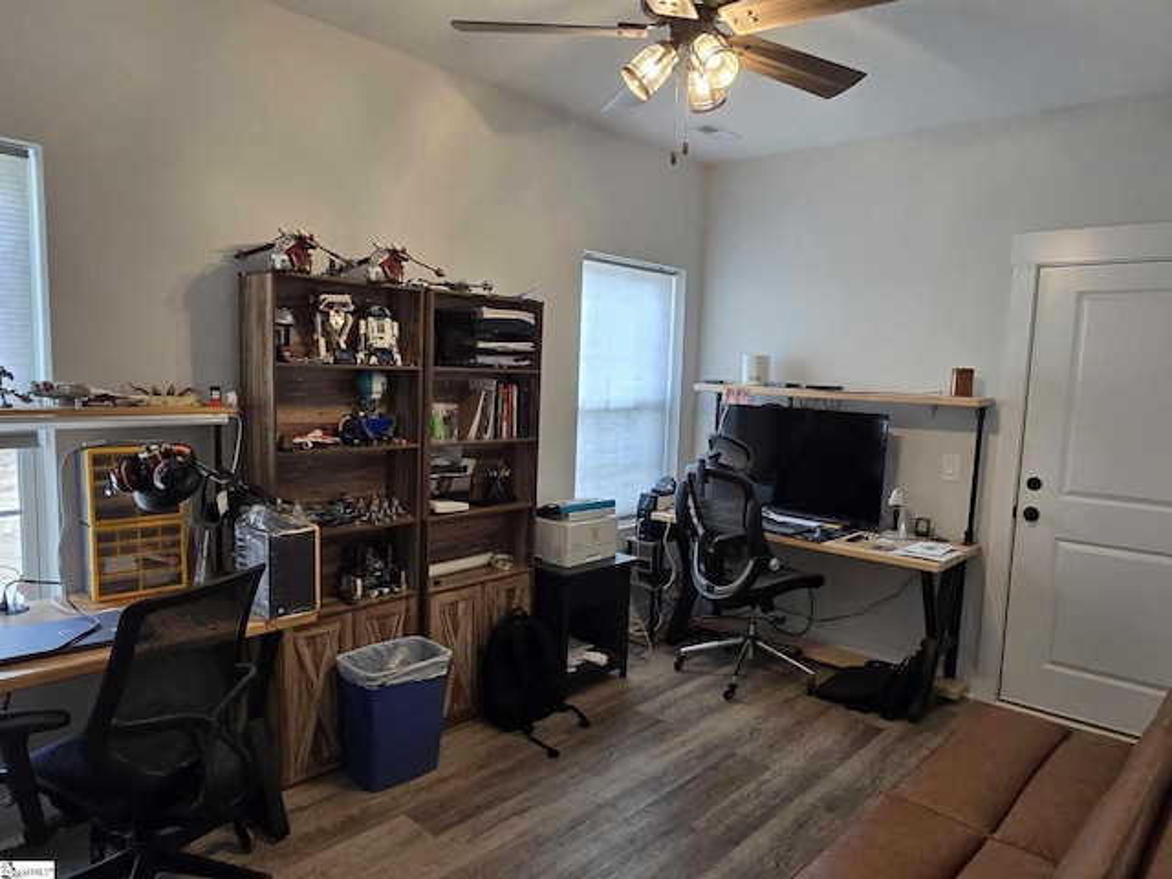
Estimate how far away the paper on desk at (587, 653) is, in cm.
370.1
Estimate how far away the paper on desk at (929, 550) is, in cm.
355.1
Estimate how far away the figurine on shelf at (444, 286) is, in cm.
323.0
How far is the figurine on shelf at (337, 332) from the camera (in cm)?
282.0
